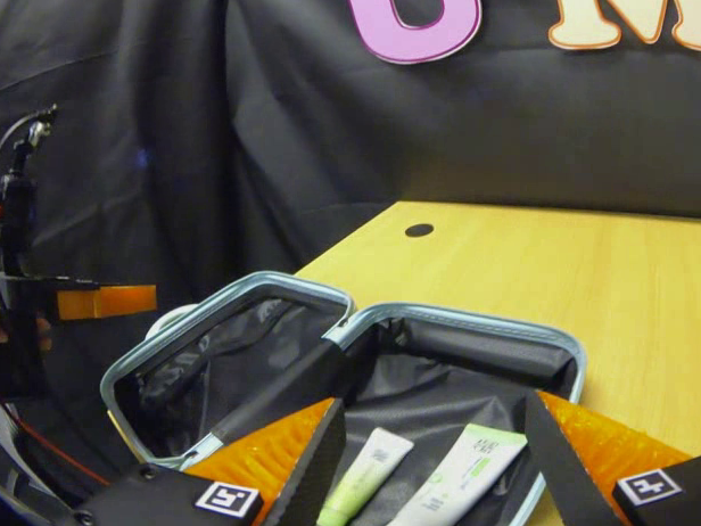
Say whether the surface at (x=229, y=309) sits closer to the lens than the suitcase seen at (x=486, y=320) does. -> nope
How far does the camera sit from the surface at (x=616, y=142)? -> 455 millimetres
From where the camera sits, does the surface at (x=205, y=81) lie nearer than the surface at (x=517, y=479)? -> nope
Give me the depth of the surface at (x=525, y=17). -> 416 millimetres
